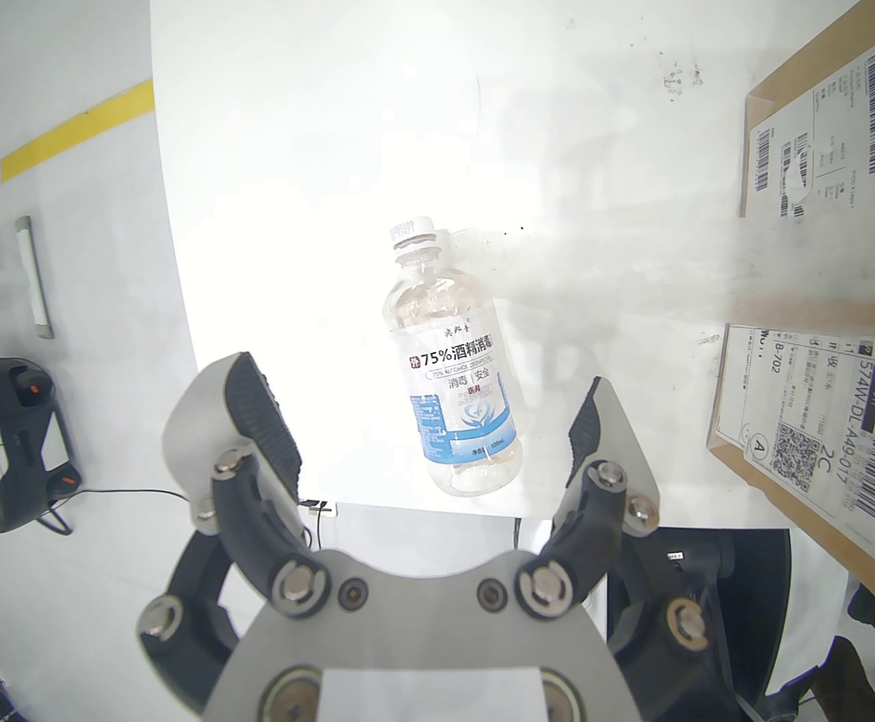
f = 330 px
(1) Looking at the blue-and-white label near x=454, y=364, how wide is it, in inches?
Solution: approximately 2.2 in
(2) Calculate the distance from the bottle near x=441, y=319 to the blue-and-white label near x=454, y=364. Use inches.
Solution: approximately 1.1 in
(3) Report the longest visible dimension of the blue-and-white label near x=454, y=364. Use inches.
Solution: approximately 3.5 in
